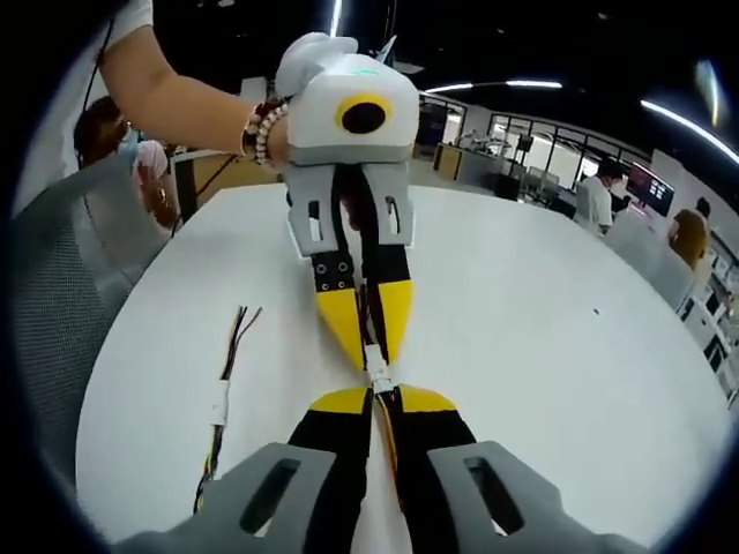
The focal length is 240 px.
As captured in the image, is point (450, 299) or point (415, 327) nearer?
point (415, 327)

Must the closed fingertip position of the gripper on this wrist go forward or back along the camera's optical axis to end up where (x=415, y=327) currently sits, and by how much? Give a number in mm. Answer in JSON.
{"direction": "forward", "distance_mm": 69}

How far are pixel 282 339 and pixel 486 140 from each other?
215.58 inches

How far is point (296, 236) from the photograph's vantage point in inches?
5.24

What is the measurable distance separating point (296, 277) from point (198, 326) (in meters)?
0.107

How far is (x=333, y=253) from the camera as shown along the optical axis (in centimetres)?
13.4

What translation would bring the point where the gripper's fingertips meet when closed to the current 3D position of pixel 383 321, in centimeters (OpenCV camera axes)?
(-0.8, -3.3, 0.8)

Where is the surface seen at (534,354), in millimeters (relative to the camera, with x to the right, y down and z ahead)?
(141, 66, 181)

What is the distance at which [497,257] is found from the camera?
0.325 metres

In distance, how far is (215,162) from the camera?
135.4cm

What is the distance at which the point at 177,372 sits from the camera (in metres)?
0.123

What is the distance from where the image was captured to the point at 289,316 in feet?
0.618

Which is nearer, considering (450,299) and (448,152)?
(450,299)

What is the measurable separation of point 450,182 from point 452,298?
14.396 ft

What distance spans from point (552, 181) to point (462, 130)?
2.662 meters

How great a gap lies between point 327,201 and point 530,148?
4.941 metres

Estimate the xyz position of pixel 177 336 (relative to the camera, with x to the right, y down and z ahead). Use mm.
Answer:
(-165, 45, 147)

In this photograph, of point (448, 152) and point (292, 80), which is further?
point (448, 152)

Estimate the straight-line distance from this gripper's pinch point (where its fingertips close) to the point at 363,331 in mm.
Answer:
34

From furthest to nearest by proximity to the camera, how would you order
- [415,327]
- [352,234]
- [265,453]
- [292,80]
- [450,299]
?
[352,234] > [450,299] > [415,327] > [292,80] > [265,453]

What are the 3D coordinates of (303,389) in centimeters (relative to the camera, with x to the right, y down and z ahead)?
(-4.7, 6.8, 13.9)

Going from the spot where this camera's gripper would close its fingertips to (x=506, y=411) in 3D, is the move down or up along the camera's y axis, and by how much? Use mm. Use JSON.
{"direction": "down", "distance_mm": 35}

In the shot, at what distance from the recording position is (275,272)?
232 mm

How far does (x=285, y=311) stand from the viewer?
19.3cm

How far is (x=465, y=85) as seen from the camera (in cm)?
400.3

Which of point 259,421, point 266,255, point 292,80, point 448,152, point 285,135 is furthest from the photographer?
point 448,152

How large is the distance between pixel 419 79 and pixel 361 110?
621.4cm
